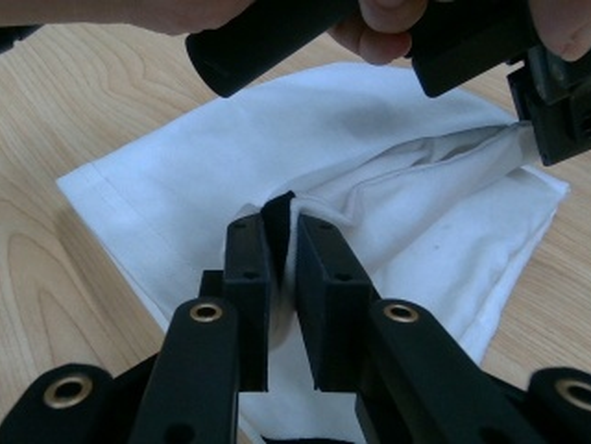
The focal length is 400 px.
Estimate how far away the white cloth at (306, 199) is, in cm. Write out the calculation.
Real size: about 22.7 cm
Opposite edges: (69, 175), (547, 225)
Size in the image = sqrt((547 - 69)^2 + (225 - 175)^2) = 481 px
Distance from the camera = focal length * real size / size in the image = 400 * 22.7 / 481 = 18.9 cm
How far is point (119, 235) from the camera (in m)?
0.18
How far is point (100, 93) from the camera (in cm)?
26.9
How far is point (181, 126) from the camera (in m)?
0.22
